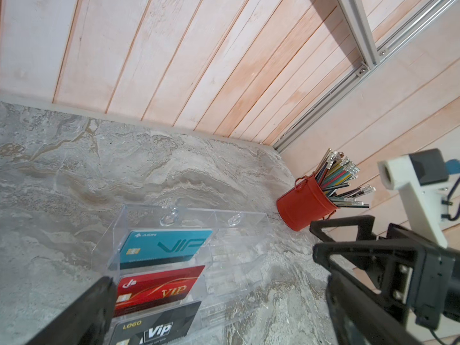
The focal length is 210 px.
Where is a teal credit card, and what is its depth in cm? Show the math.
Pixel: (152, 247)
Edges: (120, 250), (206, 240)
Span in the image = sqrt((206 - 120)^2 + (250 - 240)^2) = 87 px
True span: about 8.4 cm
Depth = focal length * true span / span in the image = 210 * 8.4 / 87 = 20.3 cm
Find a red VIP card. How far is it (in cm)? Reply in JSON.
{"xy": [145, 291], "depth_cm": 19.4}
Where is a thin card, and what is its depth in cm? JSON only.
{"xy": [160, 327], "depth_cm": 20.2}
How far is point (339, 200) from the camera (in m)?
0.457
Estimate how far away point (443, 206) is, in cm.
21.4
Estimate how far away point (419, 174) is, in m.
0.211
